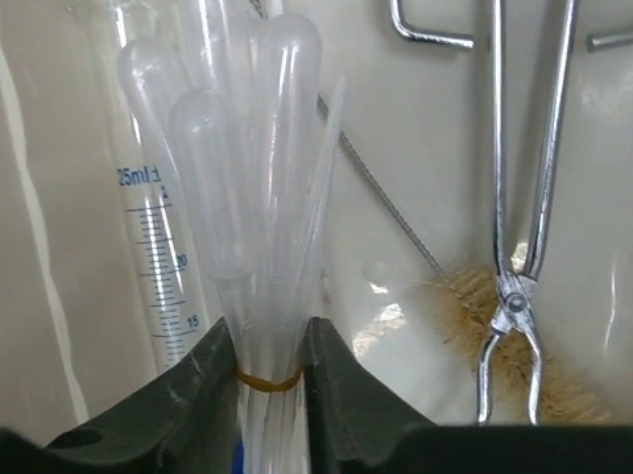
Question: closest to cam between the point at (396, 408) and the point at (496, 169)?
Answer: point at (396, 408)

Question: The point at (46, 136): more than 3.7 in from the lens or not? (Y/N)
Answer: Y

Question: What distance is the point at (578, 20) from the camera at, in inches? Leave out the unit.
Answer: 6.1

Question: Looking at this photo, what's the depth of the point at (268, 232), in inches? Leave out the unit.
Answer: 5.2

